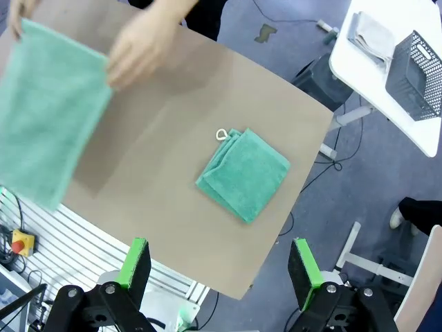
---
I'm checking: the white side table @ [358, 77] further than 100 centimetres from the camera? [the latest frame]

No

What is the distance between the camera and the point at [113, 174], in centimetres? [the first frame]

60 centimetres

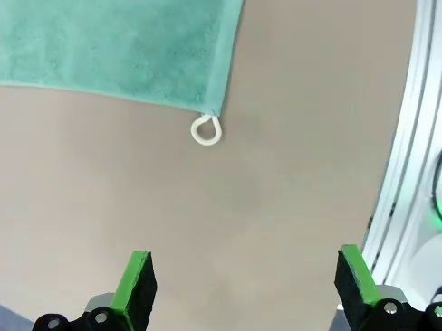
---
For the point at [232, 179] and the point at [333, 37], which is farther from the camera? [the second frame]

The point at [232, 179]

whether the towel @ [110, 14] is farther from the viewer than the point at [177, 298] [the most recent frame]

No

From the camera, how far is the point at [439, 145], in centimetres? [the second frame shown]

40 centimetres

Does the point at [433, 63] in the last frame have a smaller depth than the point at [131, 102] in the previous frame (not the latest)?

Yes

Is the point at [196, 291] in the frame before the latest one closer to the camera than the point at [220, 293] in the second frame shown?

No

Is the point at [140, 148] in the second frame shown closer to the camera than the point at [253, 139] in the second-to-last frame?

Yes

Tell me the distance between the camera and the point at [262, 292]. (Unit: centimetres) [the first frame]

150 centimetres

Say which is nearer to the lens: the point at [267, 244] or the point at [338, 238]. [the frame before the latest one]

The point at [267, 244]

